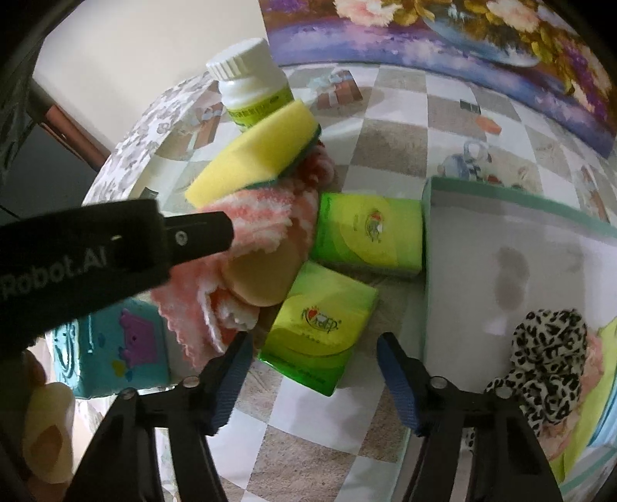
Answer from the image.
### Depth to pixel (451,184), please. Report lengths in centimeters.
12.3

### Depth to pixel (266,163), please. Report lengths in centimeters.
11.2

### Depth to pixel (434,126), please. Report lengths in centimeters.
17.0

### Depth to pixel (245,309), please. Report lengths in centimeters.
13.0

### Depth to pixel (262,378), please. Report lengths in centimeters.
14.2

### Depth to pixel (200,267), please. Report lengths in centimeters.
11.6

